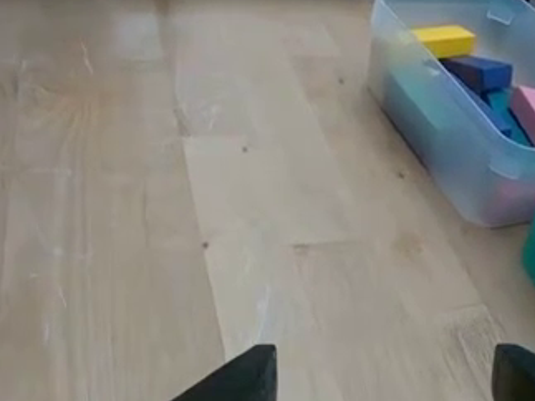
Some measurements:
The gripper tips — how far from the blue block at column 484, row 73?
Answer:
31.1 cm
Tell me the along-axis distance from the gripper's tips to the yellow brick at column 448, row 40.
Answer:
32.9 cm
In gripper terms, how much left/right and up/down until the tool tip points at the yellow brick at column 448, row 40?
Answer:
7.1 cm to the right, then 7.7 cm up
